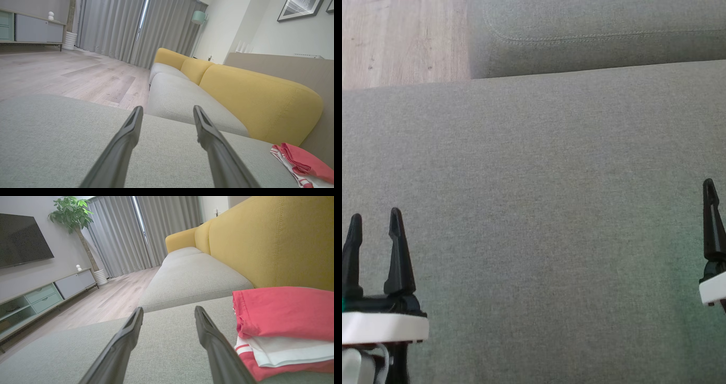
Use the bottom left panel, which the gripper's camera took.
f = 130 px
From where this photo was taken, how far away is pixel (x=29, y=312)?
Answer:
1.621 metres
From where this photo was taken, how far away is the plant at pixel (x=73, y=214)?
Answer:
2.518 metres
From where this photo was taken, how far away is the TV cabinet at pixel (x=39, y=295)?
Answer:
1.729 metres
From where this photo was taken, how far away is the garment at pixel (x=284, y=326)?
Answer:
0.169 metres
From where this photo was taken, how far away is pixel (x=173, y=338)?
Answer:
0.272 metres
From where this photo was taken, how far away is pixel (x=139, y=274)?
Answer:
3.164 metres
